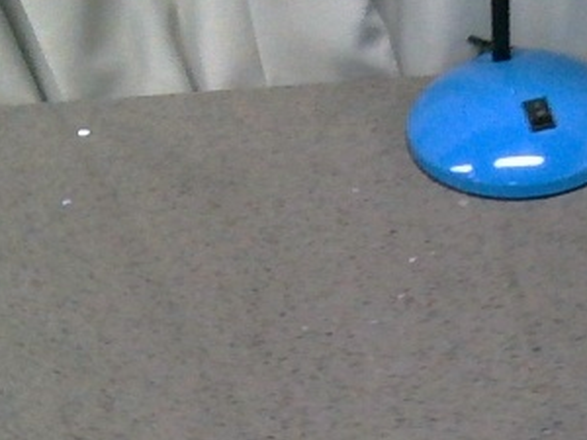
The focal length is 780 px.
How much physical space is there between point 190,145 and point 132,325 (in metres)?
0.163

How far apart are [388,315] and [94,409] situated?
5.98 inches

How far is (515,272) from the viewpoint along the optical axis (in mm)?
396

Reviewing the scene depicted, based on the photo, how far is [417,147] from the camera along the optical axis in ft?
1.576

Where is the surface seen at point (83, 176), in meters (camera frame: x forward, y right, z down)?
(0.551, -0.138, -0.026)

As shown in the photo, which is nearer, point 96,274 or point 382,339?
point 382,339

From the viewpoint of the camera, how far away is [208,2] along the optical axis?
0.574m

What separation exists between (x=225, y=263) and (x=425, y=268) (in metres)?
0.115

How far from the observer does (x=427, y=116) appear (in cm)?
48.9

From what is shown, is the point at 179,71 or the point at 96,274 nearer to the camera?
the point at 96,274

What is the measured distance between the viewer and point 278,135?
1.768 ft

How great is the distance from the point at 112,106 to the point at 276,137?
0.145 meters

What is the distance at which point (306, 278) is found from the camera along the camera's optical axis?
1.404 ft

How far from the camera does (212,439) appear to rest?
359 mm

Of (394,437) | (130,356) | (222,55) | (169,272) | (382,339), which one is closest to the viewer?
(394,437)

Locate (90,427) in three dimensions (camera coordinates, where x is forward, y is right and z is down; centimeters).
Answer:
(38.1, -9.7, 10.0)

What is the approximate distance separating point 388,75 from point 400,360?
259 mm

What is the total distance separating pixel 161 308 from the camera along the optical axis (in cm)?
43.5

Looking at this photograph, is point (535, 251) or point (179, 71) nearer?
point (535, 251)

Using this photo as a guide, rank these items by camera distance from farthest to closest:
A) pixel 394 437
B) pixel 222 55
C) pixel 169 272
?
1. pixel 222 55
2. pixel 169 272
3. pixel 394 437

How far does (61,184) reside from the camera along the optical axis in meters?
0.550

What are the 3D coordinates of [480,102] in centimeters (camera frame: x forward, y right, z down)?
(47.1, 11.3, -7.0)

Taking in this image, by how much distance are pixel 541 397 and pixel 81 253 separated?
0.288 meters
